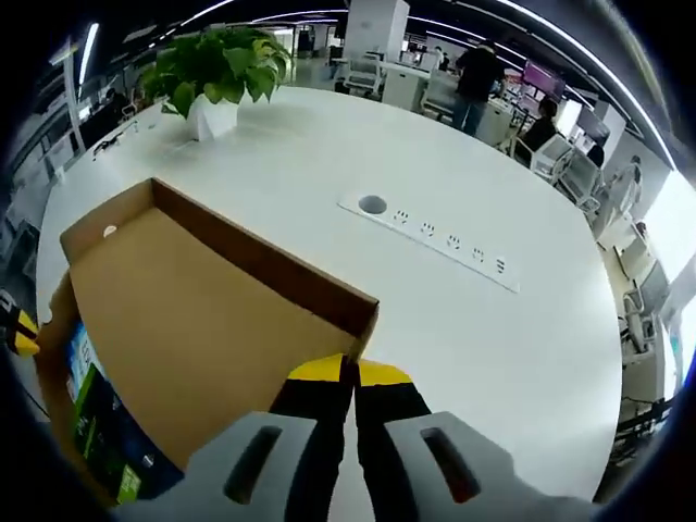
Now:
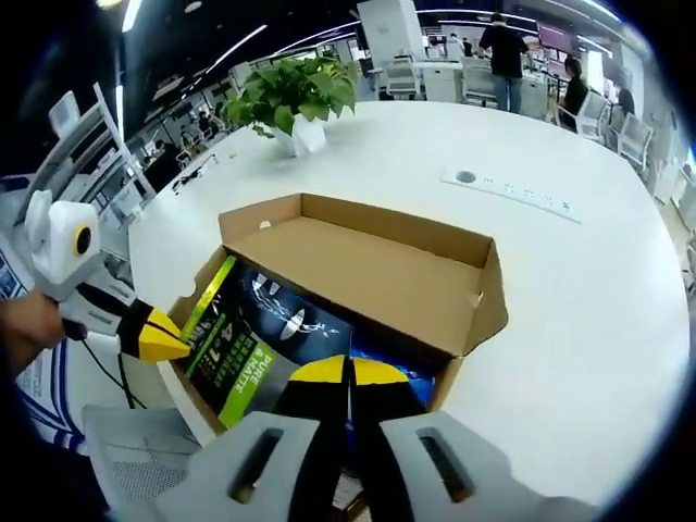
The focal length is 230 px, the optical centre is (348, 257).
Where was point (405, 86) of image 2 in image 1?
[364, 82]
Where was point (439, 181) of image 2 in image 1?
[336, 205]
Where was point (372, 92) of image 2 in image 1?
[329, 81]
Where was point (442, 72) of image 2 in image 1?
[406, 77]
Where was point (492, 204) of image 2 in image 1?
[395, 253]
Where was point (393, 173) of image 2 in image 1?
[283, 183]
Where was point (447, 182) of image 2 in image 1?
[345, 208]
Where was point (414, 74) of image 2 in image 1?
[378, 73]
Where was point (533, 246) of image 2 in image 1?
[436, 324]
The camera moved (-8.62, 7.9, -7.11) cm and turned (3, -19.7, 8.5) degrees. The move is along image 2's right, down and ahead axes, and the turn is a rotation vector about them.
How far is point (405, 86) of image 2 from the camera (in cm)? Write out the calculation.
Same point in image 1: (364, 82)
Lens distortion: too large to triangulate
Depth ≈ 238.7 cm
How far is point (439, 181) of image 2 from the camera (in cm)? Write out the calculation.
Same point in image 1: (336, 205)
Lens distortion: too large to triangulate
Depth ≈ 38.6 cm
